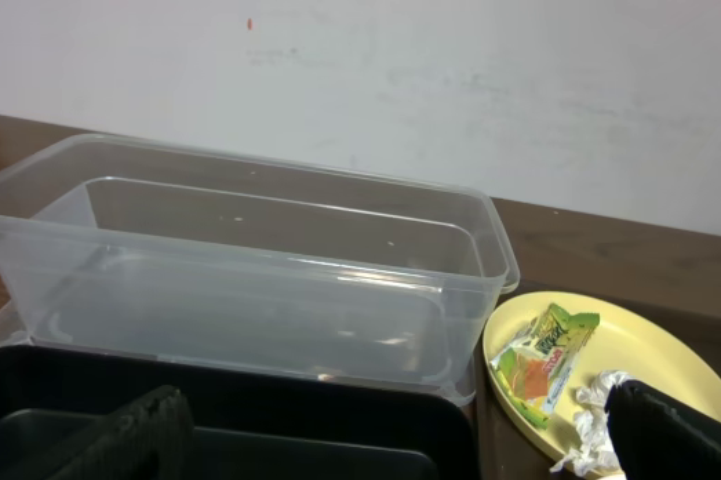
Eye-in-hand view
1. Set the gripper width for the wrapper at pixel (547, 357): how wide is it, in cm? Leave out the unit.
4.8
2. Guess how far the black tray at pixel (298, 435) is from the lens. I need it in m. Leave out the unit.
0.263
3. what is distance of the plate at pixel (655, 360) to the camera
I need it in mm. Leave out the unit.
361
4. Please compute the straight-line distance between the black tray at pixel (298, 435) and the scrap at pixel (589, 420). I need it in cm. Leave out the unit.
18.6
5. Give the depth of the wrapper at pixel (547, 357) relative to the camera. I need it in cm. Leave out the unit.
33.8
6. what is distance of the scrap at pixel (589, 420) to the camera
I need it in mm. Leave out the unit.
291
